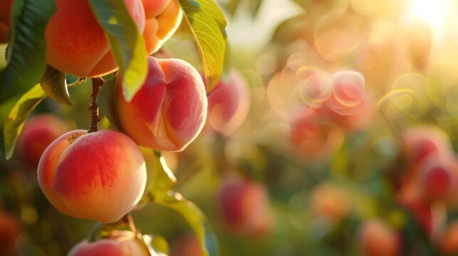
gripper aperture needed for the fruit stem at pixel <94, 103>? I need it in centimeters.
0.5 cm.
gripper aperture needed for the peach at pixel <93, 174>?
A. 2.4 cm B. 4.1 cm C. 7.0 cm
C
